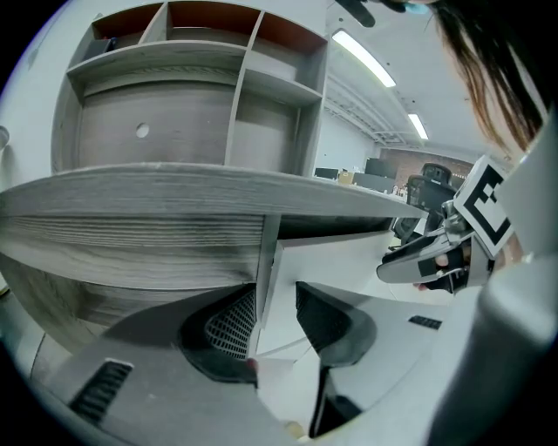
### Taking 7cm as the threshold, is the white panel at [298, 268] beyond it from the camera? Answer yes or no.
yes

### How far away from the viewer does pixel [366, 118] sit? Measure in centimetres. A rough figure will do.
279

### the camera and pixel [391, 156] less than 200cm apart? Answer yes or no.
no

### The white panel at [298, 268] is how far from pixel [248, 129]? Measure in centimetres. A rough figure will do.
46

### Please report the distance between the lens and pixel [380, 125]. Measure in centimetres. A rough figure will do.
282

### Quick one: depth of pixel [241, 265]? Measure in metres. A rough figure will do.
0.09

